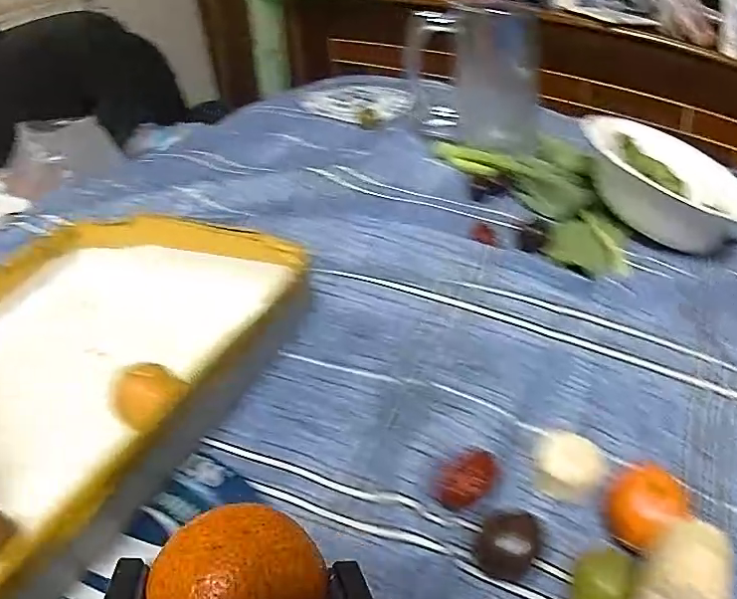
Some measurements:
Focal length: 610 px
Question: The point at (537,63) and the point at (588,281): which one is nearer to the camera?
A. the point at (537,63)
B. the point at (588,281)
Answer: B. the point at (588,281)

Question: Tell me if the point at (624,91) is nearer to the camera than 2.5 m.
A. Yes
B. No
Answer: A. Yes

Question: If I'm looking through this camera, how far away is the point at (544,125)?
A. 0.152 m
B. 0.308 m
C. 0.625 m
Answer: C. 0.625 m

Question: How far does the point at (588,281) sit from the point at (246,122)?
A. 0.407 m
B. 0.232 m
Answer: A. 0.407 m

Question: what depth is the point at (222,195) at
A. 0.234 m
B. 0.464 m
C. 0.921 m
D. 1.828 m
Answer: B. 0.464 m

